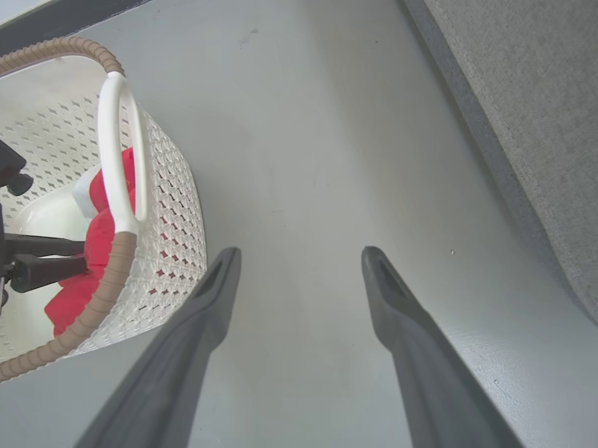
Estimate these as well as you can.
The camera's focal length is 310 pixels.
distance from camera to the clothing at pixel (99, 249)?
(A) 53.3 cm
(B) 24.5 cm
(B) 24.5 cm
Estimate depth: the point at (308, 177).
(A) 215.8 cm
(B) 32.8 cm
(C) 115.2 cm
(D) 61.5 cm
(B) 32.8 cm
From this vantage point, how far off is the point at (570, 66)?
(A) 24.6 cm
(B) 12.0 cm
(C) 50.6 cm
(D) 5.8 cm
(B) 12.0 cm
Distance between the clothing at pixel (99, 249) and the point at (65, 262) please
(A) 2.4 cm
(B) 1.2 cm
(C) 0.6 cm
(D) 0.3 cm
(A) 2.4 cm
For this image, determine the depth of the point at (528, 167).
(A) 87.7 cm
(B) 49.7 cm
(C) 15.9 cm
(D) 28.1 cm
(C) 15.9 cm
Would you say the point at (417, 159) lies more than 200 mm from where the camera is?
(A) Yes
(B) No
(A) Yes
